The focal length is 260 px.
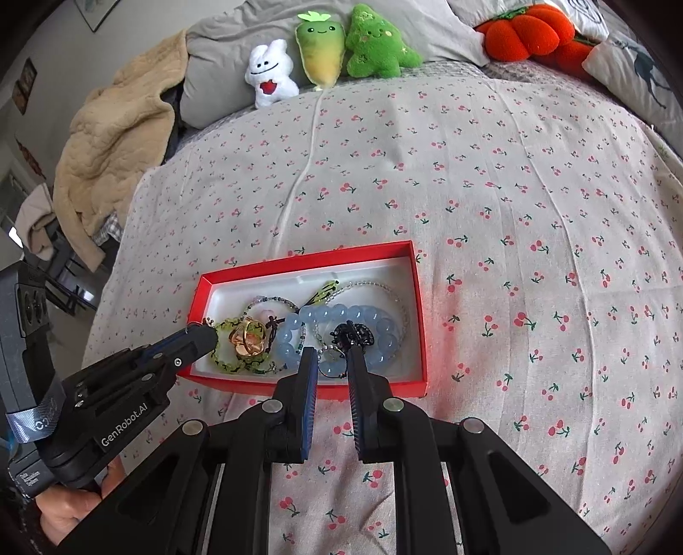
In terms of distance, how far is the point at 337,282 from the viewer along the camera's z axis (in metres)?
0.192

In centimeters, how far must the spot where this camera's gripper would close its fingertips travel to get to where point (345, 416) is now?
7.3

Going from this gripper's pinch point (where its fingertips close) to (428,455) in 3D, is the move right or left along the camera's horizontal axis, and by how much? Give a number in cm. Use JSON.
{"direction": "right", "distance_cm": 2.3}

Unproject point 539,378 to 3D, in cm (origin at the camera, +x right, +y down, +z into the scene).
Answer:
(14.4, 6.3, 13.3)

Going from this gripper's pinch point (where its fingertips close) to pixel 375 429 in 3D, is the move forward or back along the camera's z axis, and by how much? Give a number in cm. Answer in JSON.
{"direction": "back", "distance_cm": 5.9}

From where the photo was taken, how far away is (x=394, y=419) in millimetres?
70

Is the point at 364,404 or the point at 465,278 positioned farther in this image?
the point at 465,278

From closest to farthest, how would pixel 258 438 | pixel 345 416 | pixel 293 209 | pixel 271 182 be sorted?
pixel 258 438 → pixel 345 416 → pixel 293 209 → pixel 271 182

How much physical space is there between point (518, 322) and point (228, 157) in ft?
1.615

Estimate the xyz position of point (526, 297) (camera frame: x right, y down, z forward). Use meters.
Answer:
(0.151, 0.008, 0.165)

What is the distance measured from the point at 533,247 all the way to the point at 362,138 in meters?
0.258

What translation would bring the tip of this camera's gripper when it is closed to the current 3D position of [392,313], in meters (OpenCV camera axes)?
(0.037, -0.020, 0.038)

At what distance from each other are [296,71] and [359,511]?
0.768m

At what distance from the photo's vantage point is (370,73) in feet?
1.437

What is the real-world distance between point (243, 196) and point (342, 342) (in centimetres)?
28.6

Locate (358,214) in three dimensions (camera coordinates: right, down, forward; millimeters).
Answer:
(25, -74, 261)

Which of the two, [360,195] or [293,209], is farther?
[293,209]

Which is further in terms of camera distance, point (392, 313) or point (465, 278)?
point (465, 278)

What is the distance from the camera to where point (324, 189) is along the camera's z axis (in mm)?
288

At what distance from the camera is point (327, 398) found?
0.594 feet

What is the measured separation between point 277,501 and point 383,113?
45.6cm

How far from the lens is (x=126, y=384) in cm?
9.9

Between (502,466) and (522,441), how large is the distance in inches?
4.71

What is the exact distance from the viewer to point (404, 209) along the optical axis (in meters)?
0.241

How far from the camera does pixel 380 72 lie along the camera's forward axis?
42.6cm

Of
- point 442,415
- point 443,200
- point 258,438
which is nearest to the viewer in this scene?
point 258,438

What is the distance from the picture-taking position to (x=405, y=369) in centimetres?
14.3
